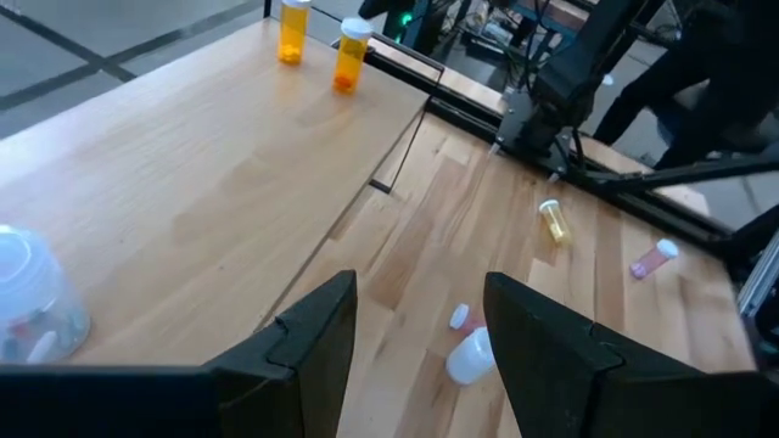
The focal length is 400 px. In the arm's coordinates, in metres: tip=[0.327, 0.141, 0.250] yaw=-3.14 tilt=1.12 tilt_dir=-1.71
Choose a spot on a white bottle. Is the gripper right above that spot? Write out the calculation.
White bottle: pixel (471, 359)
Going straight down, the gripper lands at: (350, 418)
Offset right in the image ≈ 0.122 m
Offset up in the image ≈ 0.088 m
Image right, in the arm's axes = (cos(yaw), sin(yaw)) = (cos(-3.14), sin(-3.14)) = (-1.000, -0.002)
Image up, in the arm's axes = (-sin(yaw), cos(yaw)) = (0.002, -1.000)
Move = offset right · image right + offset up · image up = 0.122 · (-1.000, -0.002) + 0.088 · (0.002, -1.000) = (-0.122, -0.088) m
Goal = tip + move = (0.327, 0.141) + (-0.122, -0.088) = (0.205, 0.053) m
Length of the move = √((-0.122)² + (-0.088)²) = 0.150 m
Lined up (within 0.02 m)? 0.150 ≥ 0.02, so no
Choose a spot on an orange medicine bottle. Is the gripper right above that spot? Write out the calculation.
Orange medicine bottle: pixel (356, 28)
Going straight down, the gripper lands at: (350, 418)
Offset right in the image ≈ -0.030 m
Offset up in the image ≈ 0.289 m
Image right, in the arm's axes = (cos(yaw), sin(yaw)) = (cos(-3.14), sin(-3.14)) = (-1.000, -0.002)
Image up, in the arm's axes = (-sin(yaw), cos(yaw)) = (0.002, -1.000)
Move = offset right · image right + offset up · image up = -0.030 · (-1.000, -0.002) + 0.289 · (0.002, -1.000) = (0.031, -0.289) m
Goal = tip + move = (0.327, 0.141) + (0.031, -0.289) = (0.358, -0.148) m
Length of the move = √(0.031² + (-0.289)²) = 0.291 m
Lined up (within 0.02 m)? 0.291 ≥ 0.02, so no
